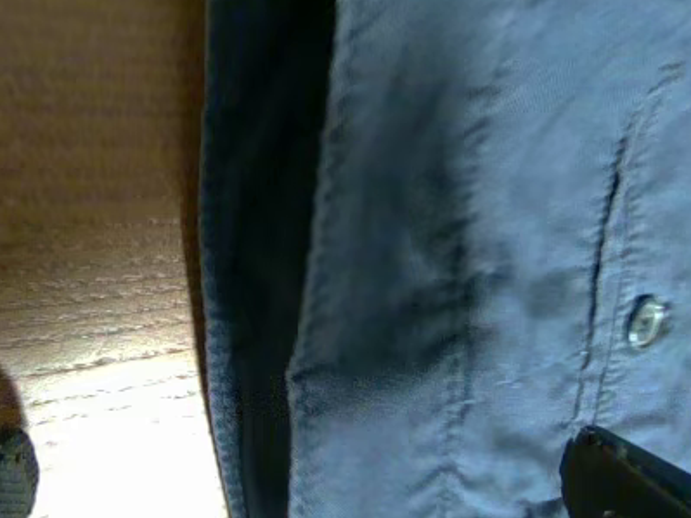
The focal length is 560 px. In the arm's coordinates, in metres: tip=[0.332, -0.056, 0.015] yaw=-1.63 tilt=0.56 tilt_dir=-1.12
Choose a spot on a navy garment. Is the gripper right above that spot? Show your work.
Navy garment: at (430, 312)
Spot straight below the gripper: (290, 451)
Offset right in the picture ≈ 0.032 m
Offset up in the picture ≈ 0.020 m
Picture right, in the arm's axes = (cos(yaw), sin(yaw)) = (cos(-1.63), sin(-1.63)) = (-0.059, -0.998)
Picture up, in the arm's axes = (-sin(yaw), cos(yaw)) = (0.998, -0.059)
Move = offset right × picture right + offset up × picture up = 0.032 × (-0.059, -0.998) + 0.020 × (0.998, -0.059) = (0.018, -0.033) m
New position = tip + move = (0.332, -0.056) + (0.018, -0.033) = (0.350, -0.089) m
Length of the move = √(0.018² + (-0.033)²) = 0.038 m
Lined up (within 0.02 m)? 0.038 ≥ 0.02, so no
